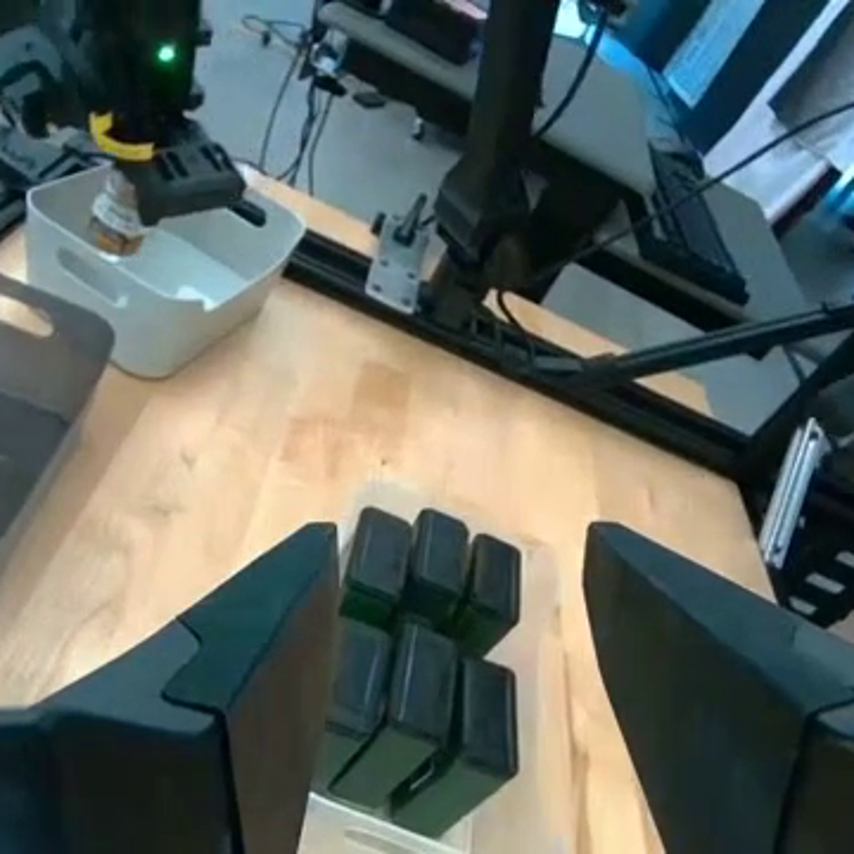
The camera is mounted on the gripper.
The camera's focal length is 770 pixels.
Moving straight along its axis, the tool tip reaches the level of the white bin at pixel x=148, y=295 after 40.0 cm.
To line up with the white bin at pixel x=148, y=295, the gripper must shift left.
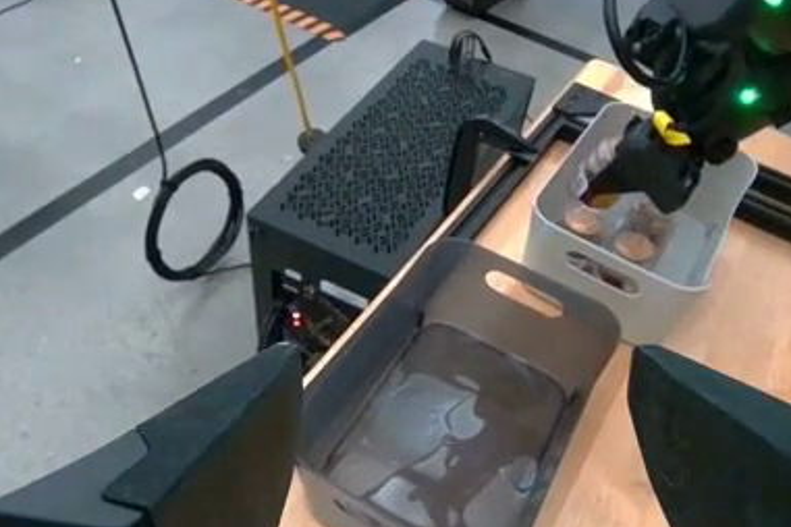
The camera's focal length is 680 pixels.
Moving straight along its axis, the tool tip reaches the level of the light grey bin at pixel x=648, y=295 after 34.5 cm.
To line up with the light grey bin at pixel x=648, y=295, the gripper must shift right.
